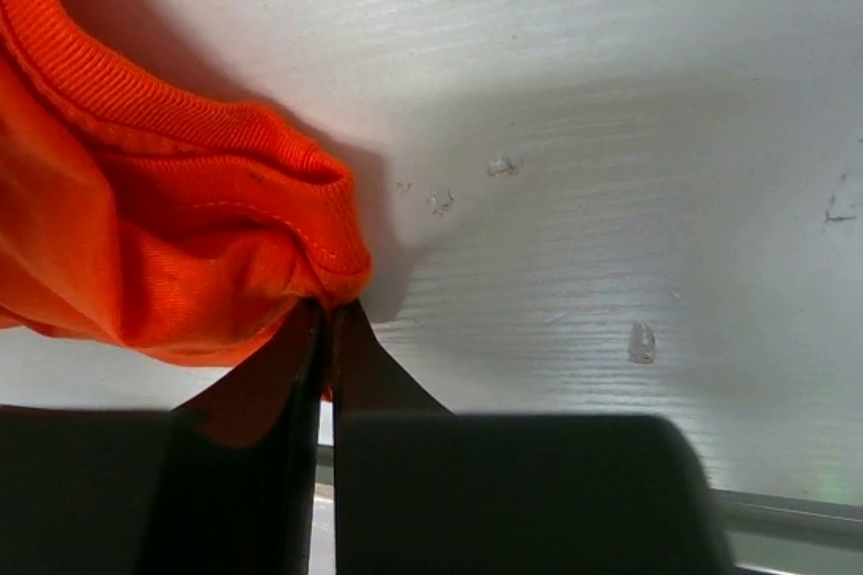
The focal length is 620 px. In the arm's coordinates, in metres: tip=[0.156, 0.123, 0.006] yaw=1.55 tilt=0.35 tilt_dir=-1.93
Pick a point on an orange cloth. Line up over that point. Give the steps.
Orange cloth: pixel (49, 189)
Spot straight below the gripper: (335, 295)
Offset right in the image ≈ -0.049 m
Offset up in the image ≈ 0.039 m
Image right, in the arm's axes = (cos(yaw), sin(yaw)) = (cos(1.55), sin(1.55)) = (0.021, 1.000)
Image up, in the arm's axes = (-sin(yaw), cos(yaw)) = (-1.000, 0.021)
Move = offset right · image right + offset up · image up = -0.049 · (0.021, 1.000) + 0.039 · (-1.000, 0.021) = (-0.040, -0.048) m
Target = tip + move = (0.156, 0.123) + (-0.040, -0.048) = (0.116, 0.075) m
Distance to move = √((-0.040)² + (-0.048)²) = 0.062 m
Lined up before moving (within 0.02 m)? 0.062 ≥ 0.02, so no
